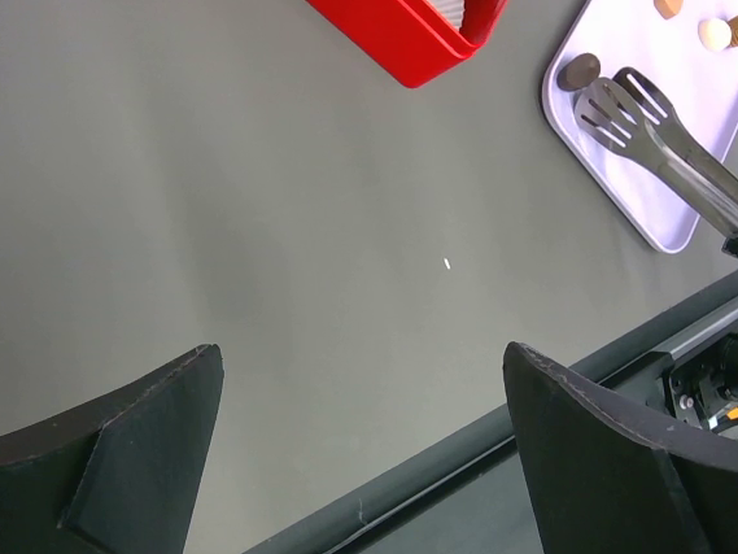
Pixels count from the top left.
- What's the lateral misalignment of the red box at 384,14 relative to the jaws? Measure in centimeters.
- It comes to 1.2 centimeters right.
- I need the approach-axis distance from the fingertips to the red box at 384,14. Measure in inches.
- 8.8 inches or so.
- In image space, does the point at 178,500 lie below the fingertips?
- Yes.
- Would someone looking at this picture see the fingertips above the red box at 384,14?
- No.
